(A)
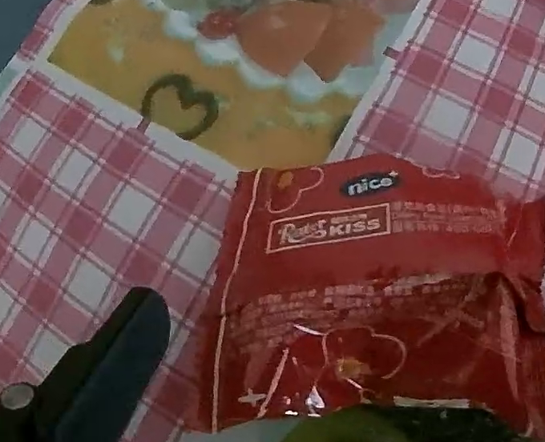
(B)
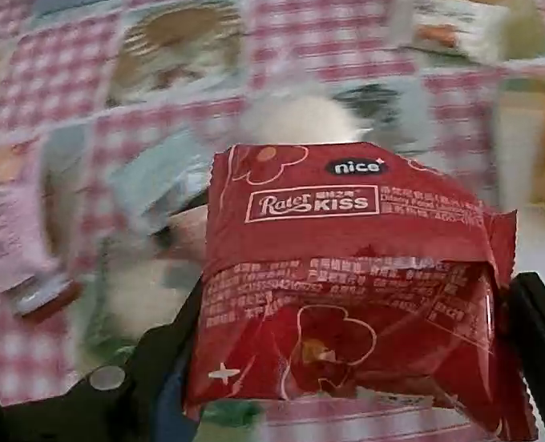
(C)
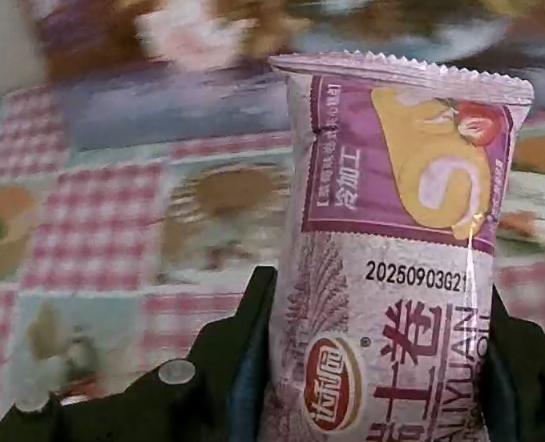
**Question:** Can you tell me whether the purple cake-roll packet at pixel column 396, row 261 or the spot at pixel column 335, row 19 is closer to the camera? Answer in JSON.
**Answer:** {"value": "purple cake-roll packet at pixel column 396, row 261"}

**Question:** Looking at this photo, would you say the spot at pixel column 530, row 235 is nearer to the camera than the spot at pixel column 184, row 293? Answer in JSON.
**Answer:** {"value": true}

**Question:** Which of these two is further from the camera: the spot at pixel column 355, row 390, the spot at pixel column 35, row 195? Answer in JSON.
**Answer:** {"value": "spot at pixel column 35, row 195"}

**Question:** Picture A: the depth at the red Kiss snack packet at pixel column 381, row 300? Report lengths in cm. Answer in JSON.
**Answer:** {"value_cm": 9.4}

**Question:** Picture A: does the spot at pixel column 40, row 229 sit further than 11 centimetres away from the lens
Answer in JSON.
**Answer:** {"value": true}

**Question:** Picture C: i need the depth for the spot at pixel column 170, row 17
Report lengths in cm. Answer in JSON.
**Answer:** {"value_cm": 35.2}

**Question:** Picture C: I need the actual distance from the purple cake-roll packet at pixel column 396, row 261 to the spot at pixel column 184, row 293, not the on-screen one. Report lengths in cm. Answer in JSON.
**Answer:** {"value_cm": 27.8}

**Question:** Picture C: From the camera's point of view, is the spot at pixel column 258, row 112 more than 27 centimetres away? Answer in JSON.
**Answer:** {"value": true}

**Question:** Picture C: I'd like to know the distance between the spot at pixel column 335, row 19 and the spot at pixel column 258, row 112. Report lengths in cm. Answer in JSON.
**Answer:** {"value_cm": 10.3}

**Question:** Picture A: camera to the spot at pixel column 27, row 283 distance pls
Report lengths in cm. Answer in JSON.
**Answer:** {"value_cm": 14.5}

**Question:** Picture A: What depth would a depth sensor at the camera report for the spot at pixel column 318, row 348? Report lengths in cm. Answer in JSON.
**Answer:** {"value_cm": 9.6}

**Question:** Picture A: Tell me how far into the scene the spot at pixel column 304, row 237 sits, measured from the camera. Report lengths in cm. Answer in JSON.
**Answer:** {"value_cm": 10.6}

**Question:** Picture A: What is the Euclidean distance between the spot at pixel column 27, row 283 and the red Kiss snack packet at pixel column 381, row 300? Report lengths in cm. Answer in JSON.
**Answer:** {"value_cm": 11.3}

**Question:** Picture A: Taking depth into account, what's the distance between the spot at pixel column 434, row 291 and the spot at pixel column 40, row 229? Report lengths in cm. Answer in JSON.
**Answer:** {"value_cm": 12.3}

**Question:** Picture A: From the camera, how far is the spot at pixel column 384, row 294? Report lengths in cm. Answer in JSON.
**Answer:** {"value_cm": 9.4}

